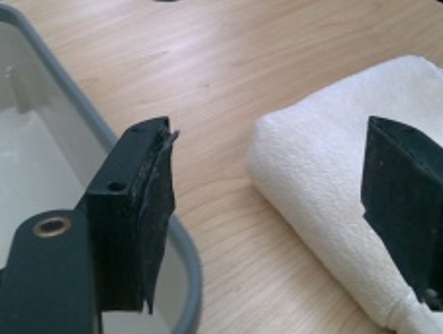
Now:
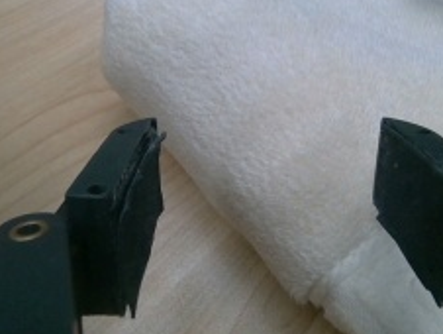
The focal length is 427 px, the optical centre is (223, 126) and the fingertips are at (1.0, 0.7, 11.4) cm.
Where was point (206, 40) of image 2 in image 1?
[325, 155]
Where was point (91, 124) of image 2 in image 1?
[226, 200]
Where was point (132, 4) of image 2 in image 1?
[274, 128]
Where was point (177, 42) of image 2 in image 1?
[306, 154]
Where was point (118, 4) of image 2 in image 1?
[265, 127]
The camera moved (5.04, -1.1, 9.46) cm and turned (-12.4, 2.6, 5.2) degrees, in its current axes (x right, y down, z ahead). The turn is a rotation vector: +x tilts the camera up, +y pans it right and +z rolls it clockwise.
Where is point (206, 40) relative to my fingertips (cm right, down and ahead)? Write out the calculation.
Match in image 1: (325, 155)
Lens distortion: small
Without the rotation = (325, 155) rotated by (12.4, -2.6, -5.2) degrees = (304, 54)
Shift in x = 304 - 206 = 98 px
Pixels from centre = 304 - 223 = 81 px
Depth = (focal length * move right - pixels from centre * move ahead) / shift = (427 * 5.04 - 81 * 9.46) / 98 = (2152.08 - 766.26) / 98 = 1385.82 / 98 = 14.1 cm
Right of the camera = (x - centre x) * depth / focal length = (206 - 223) * 14.1 / 427 = -0.6 cm
Down from the camera = (y - centre y) * depth / focal length = (40 - 126) * 14.1 / 427 = -2.8 cm
From the fingertips = (right, down, depth) - fingertips = (-0.6, -2.8, 14.1) - (1.0, 0.7, 11.4) = (-1.6, -3.5, 2.7) cm
If I closed now, would that point be between the fingertips? no
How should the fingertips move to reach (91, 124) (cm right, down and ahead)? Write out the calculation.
Match in image 1: (226, 200)
Lens distortion: small
Without the rotation = (226, 200) rotated by (12.4, -2.6, -5.2) degrees = (209, 107)
Shift in x = 209 - 91 = 118 px
Pixels from centre = 209 - 223 = -14 px
Depth = (focal length * move right - pixels from centre * move ahead) / shift = (427 * 5.04 - (-14) * 9.46) / 118 = (2152.08 - (-132.44)) / 118 = 2284.52 / 118 = 19.4 cm
Right of the camera = (x - centre x) * depth / focal length = (91 - 223) * 19.4 / 427 = -6.0 cm
Down from the camera = (y - centre y) * depth / focal length = (124 - 126) * 19.4 / 427 = -0.1 cm
From the fingertips = (right, down, depth) - fingertips = (-6.0, -0.1, 19.4) - (1.0, 0.7, 11.4) = (-7.0, -0.8, 8.0) cm
If I closed now, would that point be between the fingertips? no
